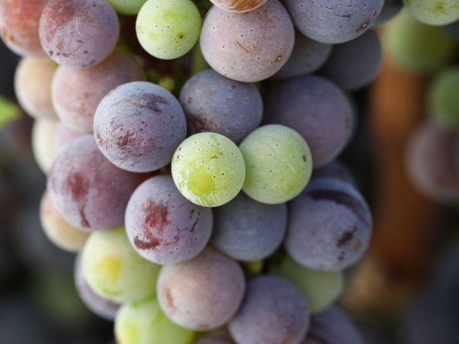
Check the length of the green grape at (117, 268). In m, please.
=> 0.013 metres.
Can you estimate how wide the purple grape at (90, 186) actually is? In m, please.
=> 0.014 metres.
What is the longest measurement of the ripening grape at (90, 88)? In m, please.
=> 0.014 metres.
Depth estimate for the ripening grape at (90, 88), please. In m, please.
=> 0.119 metres.
